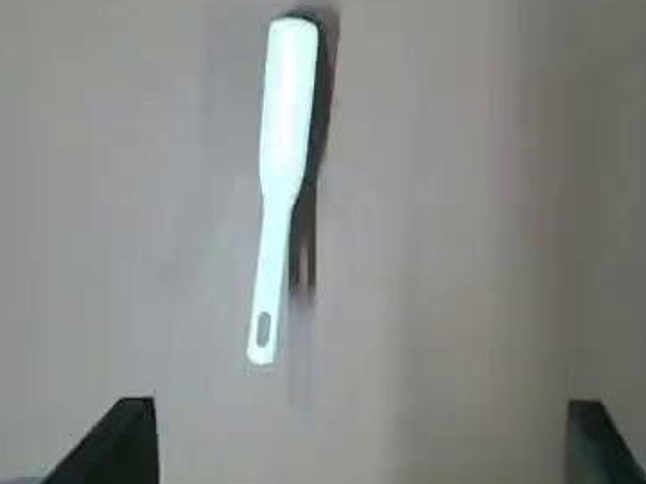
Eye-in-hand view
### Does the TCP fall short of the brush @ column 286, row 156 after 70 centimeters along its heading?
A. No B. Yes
A

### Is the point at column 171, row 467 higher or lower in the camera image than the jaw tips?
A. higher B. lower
B

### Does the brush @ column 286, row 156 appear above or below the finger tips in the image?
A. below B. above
B

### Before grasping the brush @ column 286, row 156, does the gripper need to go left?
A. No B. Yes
B

